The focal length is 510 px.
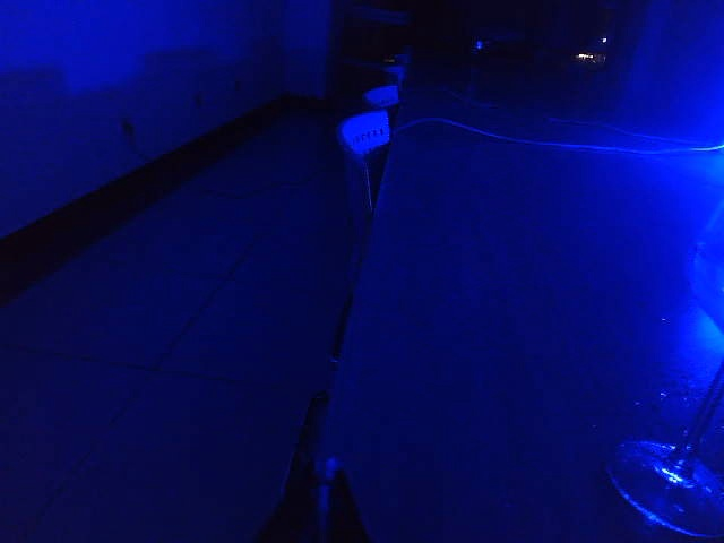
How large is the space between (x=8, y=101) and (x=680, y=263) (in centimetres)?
207.6

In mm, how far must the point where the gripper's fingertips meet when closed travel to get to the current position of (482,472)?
245

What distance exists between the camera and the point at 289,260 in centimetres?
211.0

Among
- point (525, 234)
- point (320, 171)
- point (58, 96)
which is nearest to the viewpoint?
point (525, 234)

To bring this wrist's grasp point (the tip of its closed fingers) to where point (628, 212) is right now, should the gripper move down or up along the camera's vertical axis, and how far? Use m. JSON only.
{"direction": "up", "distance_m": 0.132}

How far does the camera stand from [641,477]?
12.32 inches

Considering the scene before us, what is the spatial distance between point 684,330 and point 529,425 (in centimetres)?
23.6

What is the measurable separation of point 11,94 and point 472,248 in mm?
1886

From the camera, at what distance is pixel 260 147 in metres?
3.543

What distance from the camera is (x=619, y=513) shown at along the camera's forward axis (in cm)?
29.2

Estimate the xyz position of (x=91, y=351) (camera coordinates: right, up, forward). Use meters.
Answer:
(-0.806, -0.225, 1.484)

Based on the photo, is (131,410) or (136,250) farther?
(136,250)

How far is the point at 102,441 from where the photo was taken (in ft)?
3.909

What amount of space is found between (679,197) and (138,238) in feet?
6.546

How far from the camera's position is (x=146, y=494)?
3.527 ft

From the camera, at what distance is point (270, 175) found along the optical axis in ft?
10.083

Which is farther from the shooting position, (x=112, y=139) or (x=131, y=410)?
(x=112, y=139)

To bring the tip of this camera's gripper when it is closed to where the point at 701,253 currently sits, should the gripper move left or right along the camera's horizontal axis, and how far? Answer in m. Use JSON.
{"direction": "right", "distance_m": 0.182}

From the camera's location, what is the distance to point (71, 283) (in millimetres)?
1816

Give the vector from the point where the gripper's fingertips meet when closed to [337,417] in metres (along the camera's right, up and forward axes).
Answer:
(-0.013, -0.059, 0.248)

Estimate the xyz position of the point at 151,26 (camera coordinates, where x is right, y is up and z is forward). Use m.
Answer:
(-1.034, 1.155, 2.419)

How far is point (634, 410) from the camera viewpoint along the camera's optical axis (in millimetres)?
374

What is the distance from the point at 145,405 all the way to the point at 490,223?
40.80 inches

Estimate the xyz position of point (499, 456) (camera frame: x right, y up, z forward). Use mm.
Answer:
(80, -115, 324)

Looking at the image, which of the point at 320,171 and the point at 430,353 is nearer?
the point at 430,353

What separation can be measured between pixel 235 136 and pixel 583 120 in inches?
103.05

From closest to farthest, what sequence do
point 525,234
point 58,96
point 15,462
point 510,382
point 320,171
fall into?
1. point 510,382
2. point 525,234
3. point 15,462
4. point 58,96
5. point 320,171
